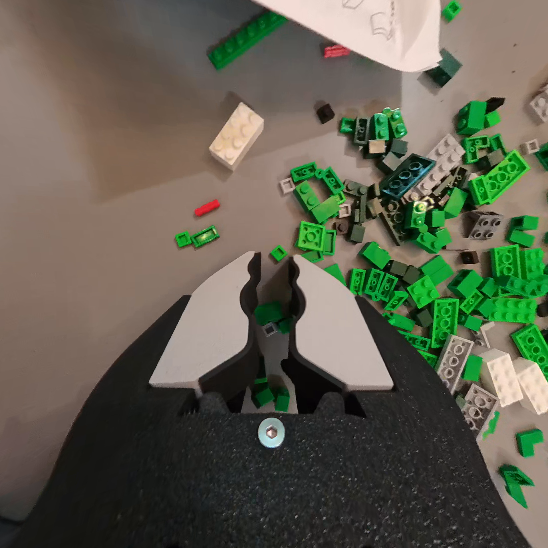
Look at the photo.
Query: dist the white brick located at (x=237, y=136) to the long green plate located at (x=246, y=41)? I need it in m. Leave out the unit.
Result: 0.058
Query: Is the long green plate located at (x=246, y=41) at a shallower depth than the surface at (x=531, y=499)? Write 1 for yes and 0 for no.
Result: 1
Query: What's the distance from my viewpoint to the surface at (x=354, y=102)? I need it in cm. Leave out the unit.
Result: 14.4
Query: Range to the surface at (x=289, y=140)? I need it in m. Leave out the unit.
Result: 0.143
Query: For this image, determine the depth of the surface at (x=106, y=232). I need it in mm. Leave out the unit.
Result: 140
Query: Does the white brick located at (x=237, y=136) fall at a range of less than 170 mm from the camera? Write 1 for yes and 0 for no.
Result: 1
